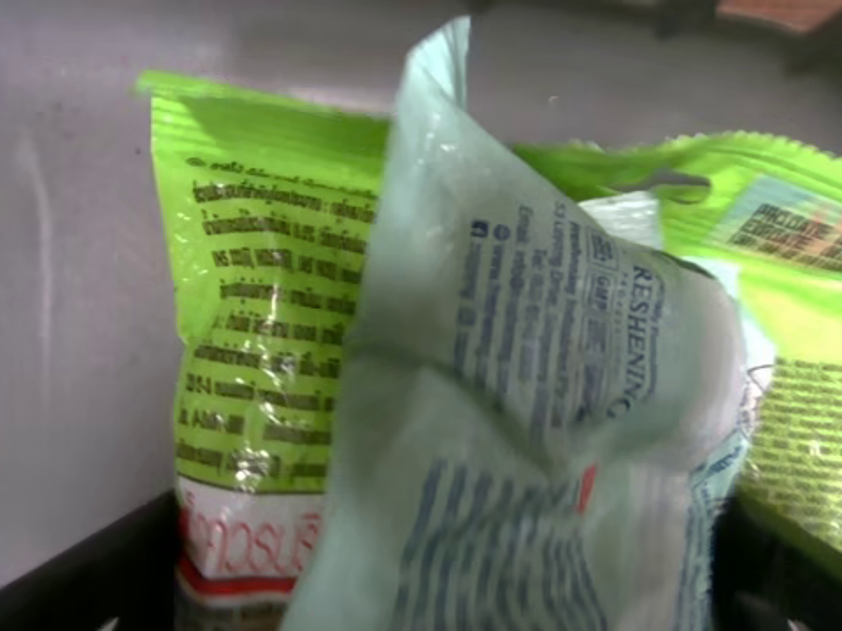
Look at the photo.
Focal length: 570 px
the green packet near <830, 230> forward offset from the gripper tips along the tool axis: 2.1 cm.
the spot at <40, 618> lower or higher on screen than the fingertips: Lower.
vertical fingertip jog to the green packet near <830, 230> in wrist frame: Up 4.4 cm.
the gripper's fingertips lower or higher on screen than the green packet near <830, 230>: Lower.
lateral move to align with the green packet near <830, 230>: Right 6.4 cm.
